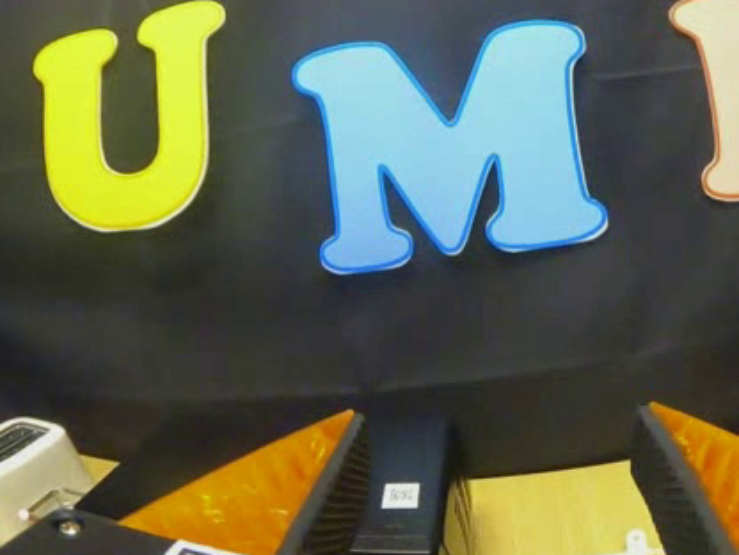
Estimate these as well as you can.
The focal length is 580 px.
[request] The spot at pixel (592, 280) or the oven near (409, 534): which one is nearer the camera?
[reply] The oven near (409, 534) is closest.
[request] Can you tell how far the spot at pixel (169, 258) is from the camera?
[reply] I'd say 0.707 meters.
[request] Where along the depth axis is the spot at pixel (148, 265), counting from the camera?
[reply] 0.715 meters, roughly.
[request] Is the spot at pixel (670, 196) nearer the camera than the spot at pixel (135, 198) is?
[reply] yes
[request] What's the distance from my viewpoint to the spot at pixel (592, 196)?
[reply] I'd say 0.612 meters.
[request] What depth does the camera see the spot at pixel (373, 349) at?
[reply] That's 0.694 meters.
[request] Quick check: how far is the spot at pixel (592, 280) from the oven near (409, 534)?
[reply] Looks like 0.399 meters.
